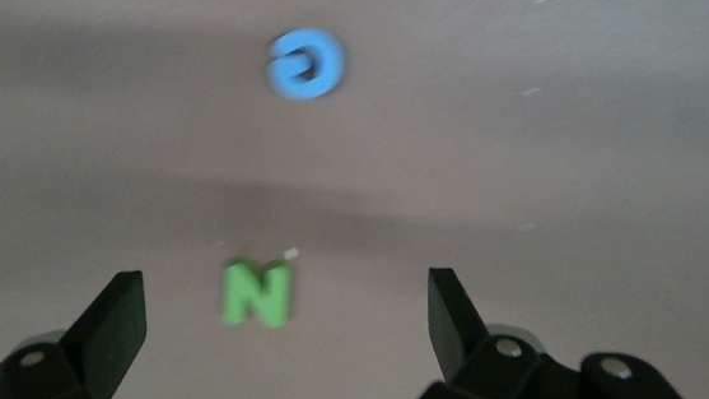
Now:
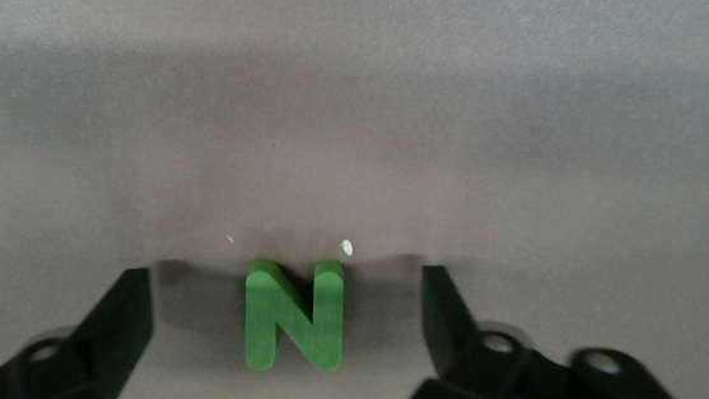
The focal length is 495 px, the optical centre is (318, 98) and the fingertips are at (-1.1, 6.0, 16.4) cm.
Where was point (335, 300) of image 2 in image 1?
[285, 284]
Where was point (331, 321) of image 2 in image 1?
[280, 297]
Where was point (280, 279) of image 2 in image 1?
[249, 270]
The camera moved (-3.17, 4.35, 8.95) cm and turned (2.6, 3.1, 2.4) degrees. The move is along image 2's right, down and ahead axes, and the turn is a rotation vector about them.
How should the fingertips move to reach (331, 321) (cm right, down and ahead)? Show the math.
Same point in image 1: (280, 297)
Lens distortion: small
Without the rotation = (280, 297) rotated by (-2.6, -3.1, -2.4) degrees = (261, 327)
Disparity in x = 261 - 331 = -70 px
Pixels from centre = 261 - 318 = -57 px
Depth = (focal length × move right - pixels from centre × move ahead) / disparity = (495 × (-3.17) - (-57) × 8.95) / (-70) = (-1569.15 - (-510.15)) / (-70) = -1059 / (-70) = 15.1 cm
Right of the camera = (x - centre x) × depth / focal length = (331 - 318) × 15.1 / 495 = 0.4 cm
Down from the camera = (y - centre y) × depth / focal length = (321 - 98) × 15.1 / 495 = 6.8 cm
From the fingertips = (right, down, depth) - fingertips = (0.4, 6.8, 15.1) - (-1.1, 6.0, 16.4) = (1.5, 0.8, -1.3) cm
Would closing now pinch that exact spot? yes
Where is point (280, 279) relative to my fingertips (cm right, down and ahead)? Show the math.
Same point in image 1: (249, 270)
Lens distortion: small
Without the rotation = (249, 270) rotated by (-2.6, -3.1, -2.4) degrees = (228, 301)
Disparity in x = 228 - 280 = -52 px
Pixels from centre = 228 - 318 = -90 px
Depth = (focal length × move right - pixels from centre × move ahead) / disparity = (495 × (-3.17) - (-90) × 8.95) / (-52) = (-1569.15 - (-805.5)) / (-52) = -763.65 / (-52) = 14.7 cm
Right of the camera = (x - centre x) × depth / focal length = (280 - 318) × 14.7 / 495 = -1.1 cm
Down from the camera = (y - centre y) × depth / focal length = (279 - 98) × 14.7 / 495 = 5.4 cm
From the fingertips = (right, down, depth) - fingertips = (-1.1, 5.4, 14.7) - (-1.1, 6.0, 16.4) = (0.0, -0.6, -1.7) cm
Would closing now pinch that exact spot? yes
